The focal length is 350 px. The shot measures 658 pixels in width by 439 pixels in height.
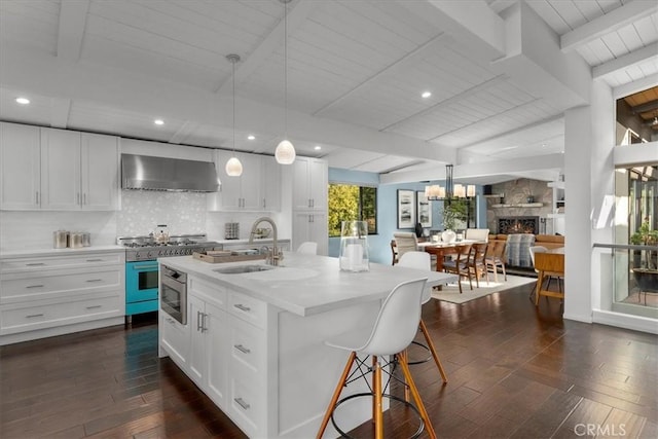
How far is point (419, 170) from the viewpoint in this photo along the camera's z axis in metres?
8.07

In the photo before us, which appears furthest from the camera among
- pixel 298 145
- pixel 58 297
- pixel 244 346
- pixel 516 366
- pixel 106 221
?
pixel 298 145

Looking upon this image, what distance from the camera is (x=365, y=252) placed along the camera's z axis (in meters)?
2.43

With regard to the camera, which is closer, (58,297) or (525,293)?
(58,297)

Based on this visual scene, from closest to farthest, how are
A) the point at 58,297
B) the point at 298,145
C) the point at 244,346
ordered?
the point at 244,346 → the point at 58,297 → the point at 298,145

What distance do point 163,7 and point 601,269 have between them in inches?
210

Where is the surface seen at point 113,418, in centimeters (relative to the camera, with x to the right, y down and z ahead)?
(-138, 127, 225)

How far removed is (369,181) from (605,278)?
5140 mm

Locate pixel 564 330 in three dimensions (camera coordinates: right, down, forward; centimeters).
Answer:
(264, 124, 395)

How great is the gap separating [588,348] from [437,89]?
313 cm

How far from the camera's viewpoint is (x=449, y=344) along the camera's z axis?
350 centimetres

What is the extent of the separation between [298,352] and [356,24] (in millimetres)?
2513

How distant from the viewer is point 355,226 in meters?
2.31

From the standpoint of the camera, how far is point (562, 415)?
7.41 feet

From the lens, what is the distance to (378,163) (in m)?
7.58

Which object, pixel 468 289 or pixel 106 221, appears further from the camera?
pixel 468 289

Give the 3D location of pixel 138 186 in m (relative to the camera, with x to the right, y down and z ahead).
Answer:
(-2.42, -0.42, 4.48)

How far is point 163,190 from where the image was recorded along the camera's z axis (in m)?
5.06

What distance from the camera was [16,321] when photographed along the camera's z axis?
11.9ft

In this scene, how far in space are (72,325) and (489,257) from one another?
6.78 m

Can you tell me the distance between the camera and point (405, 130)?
218 inches

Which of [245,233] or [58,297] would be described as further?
[245,233]

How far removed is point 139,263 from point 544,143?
24.8ft
